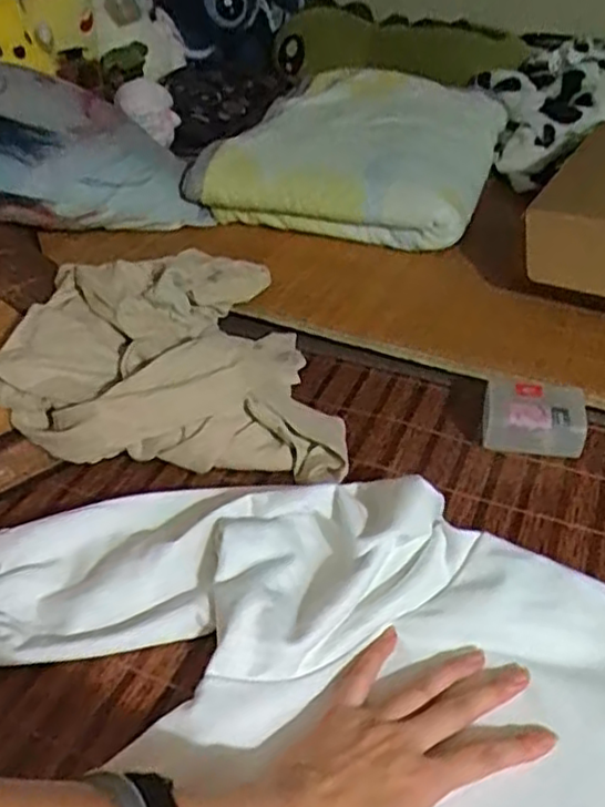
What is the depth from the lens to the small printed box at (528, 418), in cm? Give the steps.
Edges: (482, 418), (587, 418)
Real size across the view ≈ 9.2 cm
Size in the image = 587 - 482 = 105 px
Focal length ≈ 750 px
Depth = focal length · real size / size in the image = 750 · 9.2 / 105 = 65.7 cm
